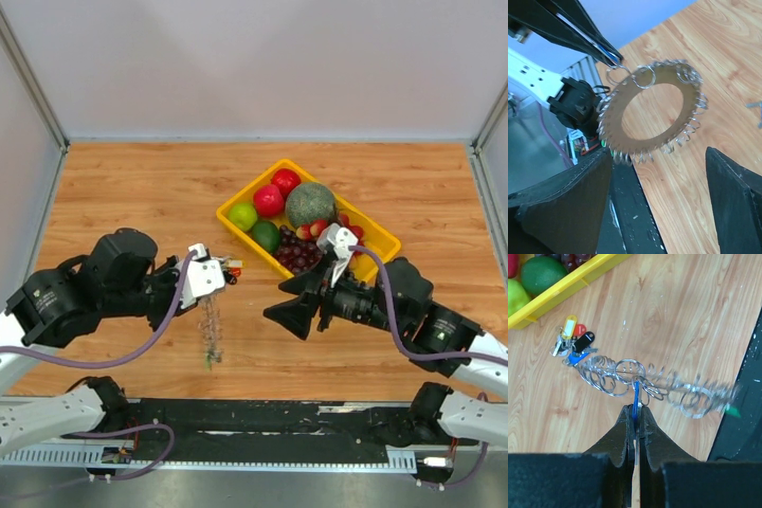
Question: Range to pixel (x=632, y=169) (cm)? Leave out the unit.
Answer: 47.0

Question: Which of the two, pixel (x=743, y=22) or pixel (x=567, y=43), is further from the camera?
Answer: pixel (x=743, y=22)

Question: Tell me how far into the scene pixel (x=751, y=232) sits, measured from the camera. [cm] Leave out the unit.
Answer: 7.0

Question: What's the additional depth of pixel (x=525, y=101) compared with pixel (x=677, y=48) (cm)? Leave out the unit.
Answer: 18.7

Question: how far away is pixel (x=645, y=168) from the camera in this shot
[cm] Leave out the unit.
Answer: 45.8

